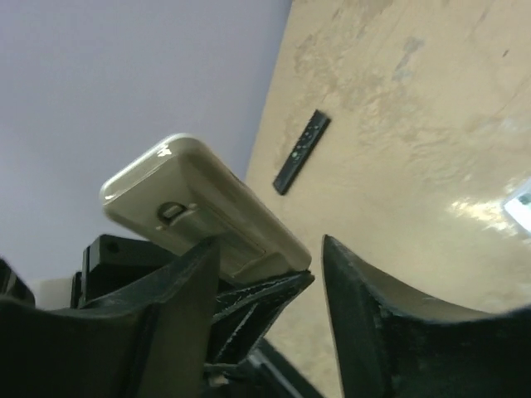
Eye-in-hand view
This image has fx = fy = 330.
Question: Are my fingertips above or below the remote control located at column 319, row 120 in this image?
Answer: Below.

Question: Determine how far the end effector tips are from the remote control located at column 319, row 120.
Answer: Approximately 39.7 centimetres.

